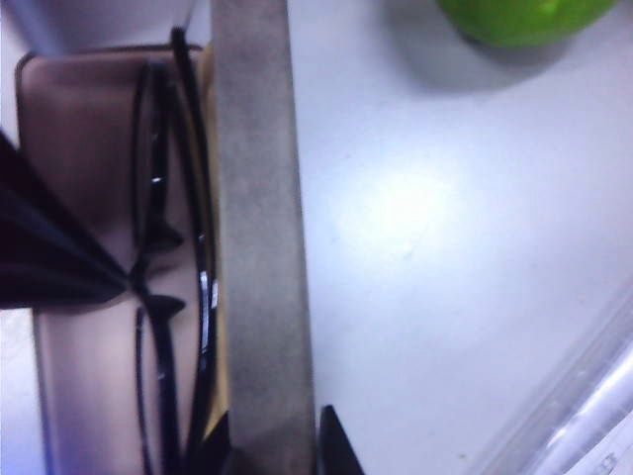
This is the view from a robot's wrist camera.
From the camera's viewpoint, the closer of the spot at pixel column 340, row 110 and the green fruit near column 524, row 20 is the green fruit near column 524, row 20.
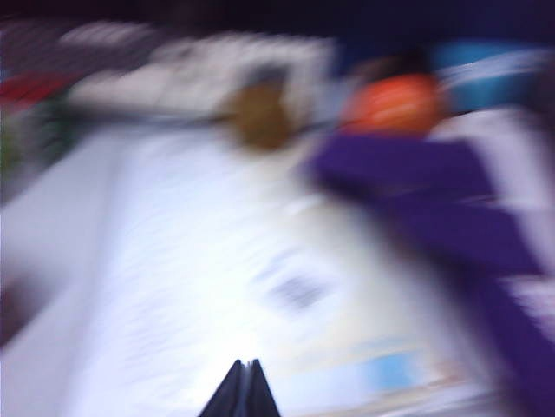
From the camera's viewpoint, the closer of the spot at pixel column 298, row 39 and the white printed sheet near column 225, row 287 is the white printed sheet near column 225, row 287.
